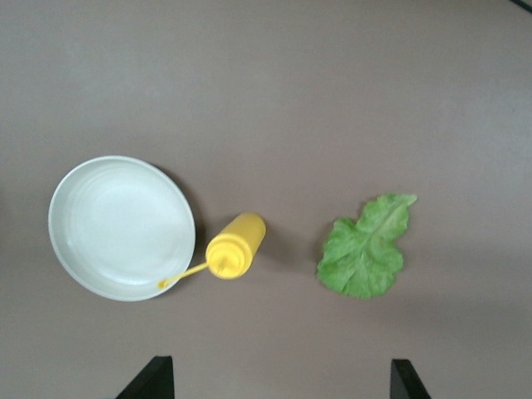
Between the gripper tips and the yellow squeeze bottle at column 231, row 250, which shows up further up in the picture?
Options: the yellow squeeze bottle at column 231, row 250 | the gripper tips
the yellow squeeze bottle at column 231, row 250
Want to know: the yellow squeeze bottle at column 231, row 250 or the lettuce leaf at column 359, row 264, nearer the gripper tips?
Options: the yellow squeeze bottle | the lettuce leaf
the yellow squeeze bottle
